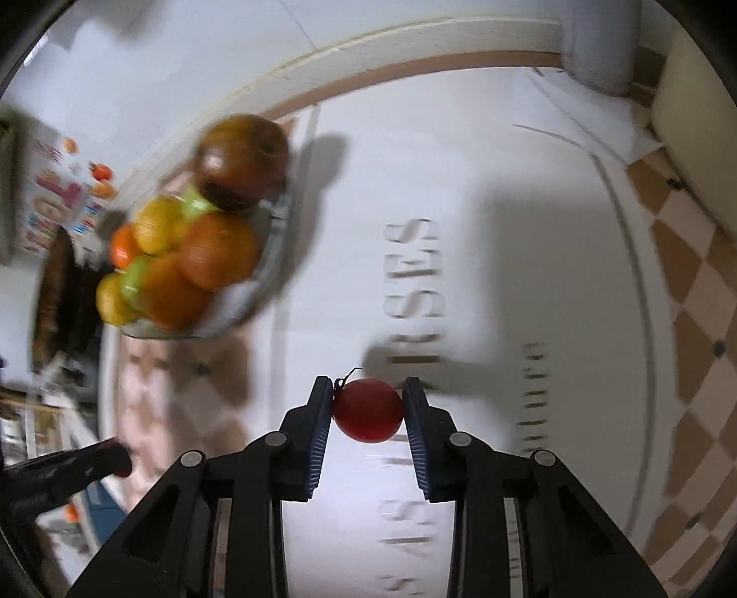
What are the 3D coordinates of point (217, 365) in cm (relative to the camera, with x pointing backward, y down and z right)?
(-20.4, 4.3, -12.1)

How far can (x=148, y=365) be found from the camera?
0.252 metres

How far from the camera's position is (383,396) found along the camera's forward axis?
11.4 cm

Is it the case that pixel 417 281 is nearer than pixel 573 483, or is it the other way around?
pixel 573 483

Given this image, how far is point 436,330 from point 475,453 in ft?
0.275

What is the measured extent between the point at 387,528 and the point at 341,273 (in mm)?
160

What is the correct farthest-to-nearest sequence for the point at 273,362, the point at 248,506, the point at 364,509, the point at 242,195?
1. the point at 273,362
2. the point at 242,195
3. the point at 364,509
4. the point at 248,506

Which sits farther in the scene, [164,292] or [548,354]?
[164,292]

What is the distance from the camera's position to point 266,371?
18.4 centimetres

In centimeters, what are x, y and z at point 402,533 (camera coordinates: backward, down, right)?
(-12.6, 12.7, 2.0)

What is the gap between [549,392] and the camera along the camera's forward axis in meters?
0.119

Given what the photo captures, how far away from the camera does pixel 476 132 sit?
0.547ft

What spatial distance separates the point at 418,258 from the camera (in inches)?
6.37

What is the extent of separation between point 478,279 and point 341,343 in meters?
0.087

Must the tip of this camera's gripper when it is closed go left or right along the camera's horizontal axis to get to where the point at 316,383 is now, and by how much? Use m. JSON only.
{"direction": "left", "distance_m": 0.022}

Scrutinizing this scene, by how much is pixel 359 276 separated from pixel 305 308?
1.65 inches

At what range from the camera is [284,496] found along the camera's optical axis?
0.216 ft

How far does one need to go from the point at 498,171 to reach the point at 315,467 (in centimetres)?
18.9

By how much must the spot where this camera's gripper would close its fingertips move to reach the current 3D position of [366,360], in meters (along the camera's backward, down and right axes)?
(-0.030, -0.010, -0.001)

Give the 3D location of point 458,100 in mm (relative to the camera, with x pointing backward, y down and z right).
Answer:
(-179, -176, 76)

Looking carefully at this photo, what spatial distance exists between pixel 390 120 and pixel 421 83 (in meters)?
0.062

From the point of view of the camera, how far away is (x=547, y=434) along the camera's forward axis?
0.114m

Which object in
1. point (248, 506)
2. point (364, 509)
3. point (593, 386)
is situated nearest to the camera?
point (248, 506)

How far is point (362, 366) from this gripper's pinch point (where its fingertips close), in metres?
0.031

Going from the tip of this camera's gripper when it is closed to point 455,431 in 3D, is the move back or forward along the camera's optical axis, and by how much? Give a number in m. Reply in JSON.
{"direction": "back", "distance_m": 0.045}

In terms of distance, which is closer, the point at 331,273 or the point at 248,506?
the point at 248,506

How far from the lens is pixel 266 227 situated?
0.180 m
